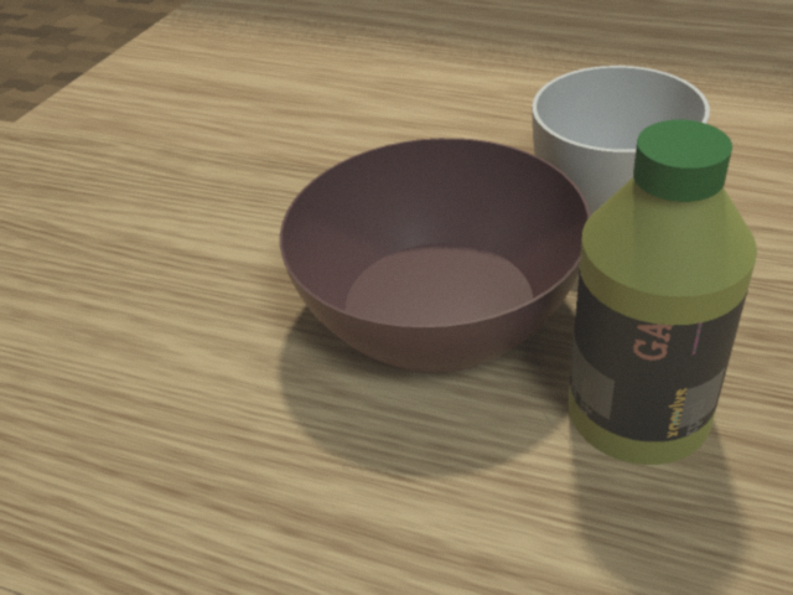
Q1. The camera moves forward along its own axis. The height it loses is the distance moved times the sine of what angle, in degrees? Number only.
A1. 42

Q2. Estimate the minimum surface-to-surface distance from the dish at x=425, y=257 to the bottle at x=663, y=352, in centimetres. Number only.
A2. 1.0

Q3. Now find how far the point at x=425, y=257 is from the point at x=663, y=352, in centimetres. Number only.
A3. 17.5

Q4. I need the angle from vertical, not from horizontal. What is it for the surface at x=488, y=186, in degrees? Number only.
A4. 23

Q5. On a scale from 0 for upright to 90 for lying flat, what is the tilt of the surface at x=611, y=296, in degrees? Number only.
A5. 0

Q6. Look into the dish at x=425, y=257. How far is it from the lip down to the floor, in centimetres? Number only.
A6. 5.1

